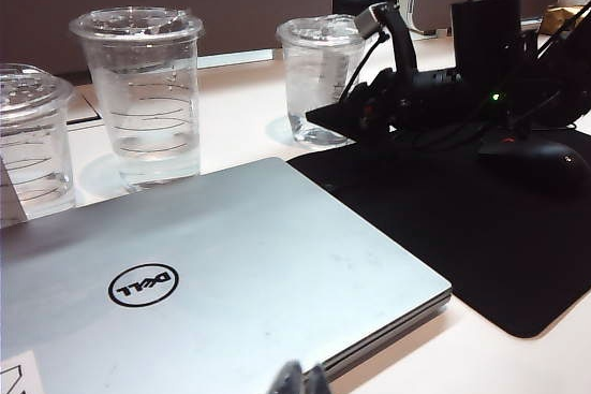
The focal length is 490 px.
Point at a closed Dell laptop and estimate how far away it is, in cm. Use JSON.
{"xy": [215, 281], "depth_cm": 31.2}
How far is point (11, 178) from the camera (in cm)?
33.5
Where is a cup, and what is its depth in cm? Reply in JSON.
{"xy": [316, 68], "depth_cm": 48.2}
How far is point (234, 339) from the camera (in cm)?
27.2
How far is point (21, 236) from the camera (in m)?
0.341
